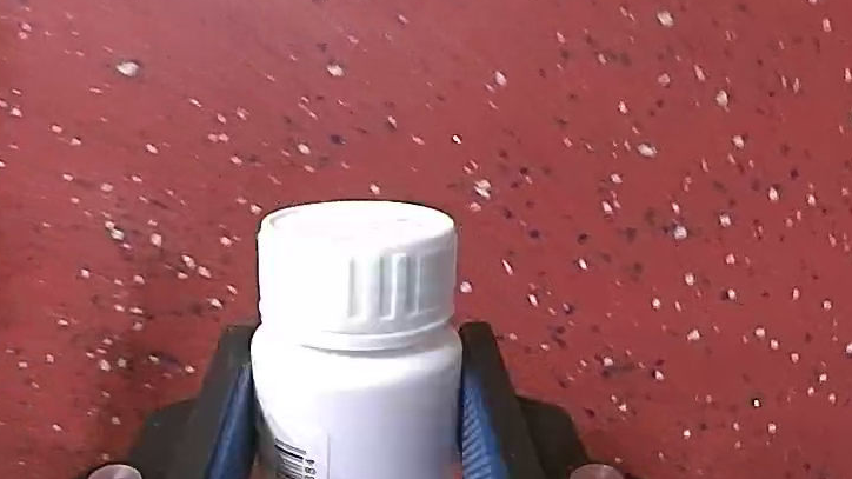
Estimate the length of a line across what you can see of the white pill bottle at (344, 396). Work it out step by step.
Real span: about 2.9 cm
Opposite edges: (255, 396), (459, 396)
Span in the image = 459 - 255 = 204 px
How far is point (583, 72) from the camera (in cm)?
20.7
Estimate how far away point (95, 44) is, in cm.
24.0
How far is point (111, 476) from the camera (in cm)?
7.8
